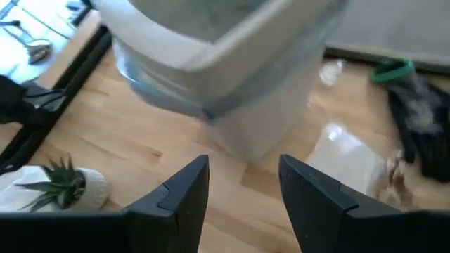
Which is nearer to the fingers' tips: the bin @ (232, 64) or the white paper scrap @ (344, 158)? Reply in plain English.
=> Looking at the bin @ (232, 64) and the white paper scrap @ (344, 158), the one closer to the robot's fingers is the bin.
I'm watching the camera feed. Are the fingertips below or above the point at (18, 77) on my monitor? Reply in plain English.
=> In the shot, the fingertips are below the point at (18, 77).
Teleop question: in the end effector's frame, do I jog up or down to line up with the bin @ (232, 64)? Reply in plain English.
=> For pointing at the bin @ (232, 64), the required vertical shift in gripper coordinates is up.
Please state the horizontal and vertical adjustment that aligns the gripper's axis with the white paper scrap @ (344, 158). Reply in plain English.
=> The in-plane displacement from the gripper axis to the white paper scrap @ (344, 158) amounts to 0.199 m right and 0.137 m down.
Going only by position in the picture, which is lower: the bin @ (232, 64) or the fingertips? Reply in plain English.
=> In the picture, the fingertips appear lower than the bin @ (232, 64).
